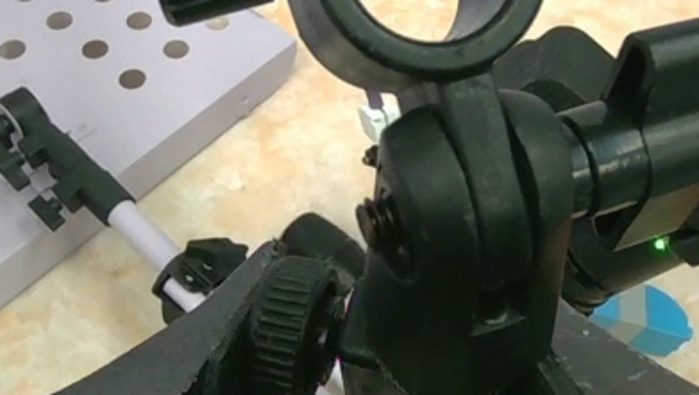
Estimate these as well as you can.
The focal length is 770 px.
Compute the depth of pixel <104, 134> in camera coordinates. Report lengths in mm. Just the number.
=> 555
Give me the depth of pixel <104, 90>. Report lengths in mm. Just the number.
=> 576
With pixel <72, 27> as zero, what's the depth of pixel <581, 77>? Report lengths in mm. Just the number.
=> -311
